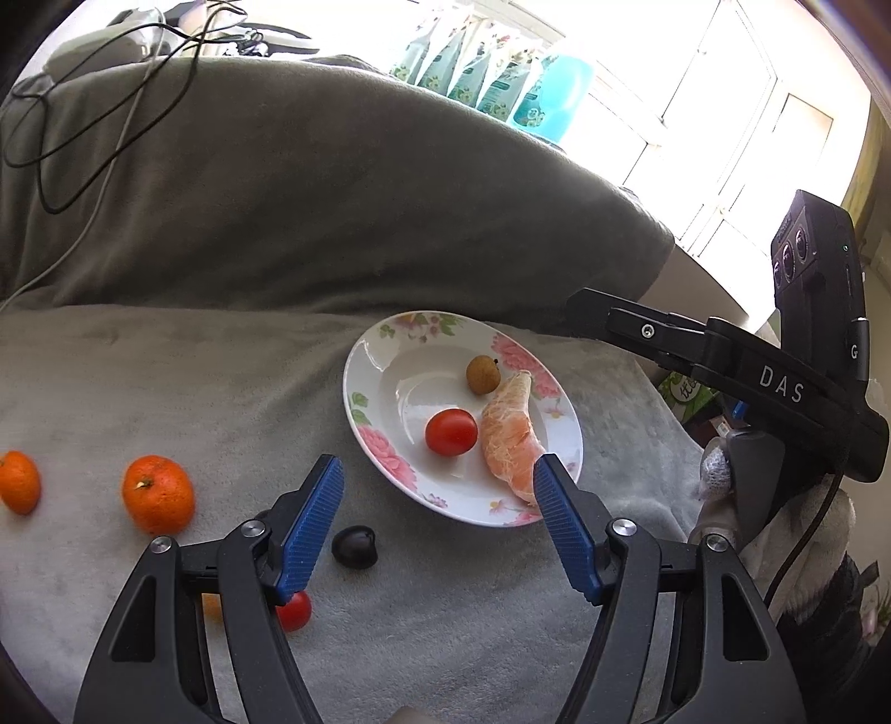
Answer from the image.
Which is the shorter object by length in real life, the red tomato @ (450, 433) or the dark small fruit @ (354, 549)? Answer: The dark small fruit.
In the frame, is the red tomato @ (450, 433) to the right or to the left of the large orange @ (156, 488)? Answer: Right.
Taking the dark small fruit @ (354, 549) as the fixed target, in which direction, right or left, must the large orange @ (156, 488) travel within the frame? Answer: Right.
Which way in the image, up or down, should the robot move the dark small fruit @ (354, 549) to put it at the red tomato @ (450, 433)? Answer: Up.
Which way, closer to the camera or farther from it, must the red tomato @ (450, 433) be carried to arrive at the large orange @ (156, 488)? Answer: Closer.
